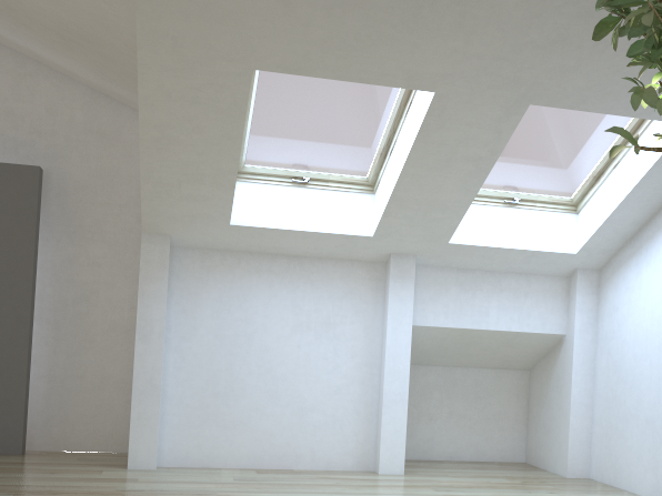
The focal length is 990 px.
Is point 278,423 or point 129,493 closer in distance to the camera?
point 129,493

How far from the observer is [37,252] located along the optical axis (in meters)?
8.13

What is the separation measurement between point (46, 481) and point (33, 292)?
1964 millimetres

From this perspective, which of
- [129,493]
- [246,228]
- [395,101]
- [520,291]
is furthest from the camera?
[520,291]

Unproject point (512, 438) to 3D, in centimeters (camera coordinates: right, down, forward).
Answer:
(164, 173, 874)

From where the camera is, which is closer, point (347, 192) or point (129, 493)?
point (129, 493)

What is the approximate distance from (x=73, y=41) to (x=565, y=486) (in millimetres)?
4758

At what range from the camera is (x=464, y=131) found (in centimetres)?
617

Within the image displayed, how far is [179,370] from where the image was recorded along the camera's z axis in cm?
754

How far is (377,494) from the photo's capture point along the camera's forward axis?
6479mm

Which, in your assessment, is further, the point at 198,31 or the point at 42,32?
the point at 42,32

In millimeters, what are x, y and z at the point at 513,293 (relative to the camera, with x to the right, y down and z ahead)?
(1495, 369, 7978)

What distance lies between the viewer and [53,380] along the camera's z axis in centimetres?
822

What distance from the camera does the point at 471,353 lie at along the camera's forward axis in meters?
8.40

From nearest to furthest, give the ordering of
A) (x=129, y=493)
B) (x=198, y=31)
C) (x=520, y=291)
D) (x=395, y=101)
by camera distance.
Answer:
(x=198, y=31)
(x=129, y=493)
(x=395, y=101)
(x=520, y=291)

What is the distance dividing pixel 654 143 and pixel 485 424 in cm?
329

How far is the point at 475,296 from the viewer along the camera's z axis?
7.93 meters

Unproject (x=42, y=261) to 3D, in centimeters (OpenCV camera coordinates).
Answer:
(-230, 12, 830)

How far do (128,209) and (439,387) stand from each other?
3.04 m

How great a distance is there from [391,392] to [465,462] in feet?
4.78

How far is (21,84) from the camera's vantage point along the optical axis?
8400mm

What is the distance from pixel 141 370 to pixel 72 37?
2.35m

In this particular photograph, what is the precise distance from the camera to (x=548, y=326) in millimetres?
7995
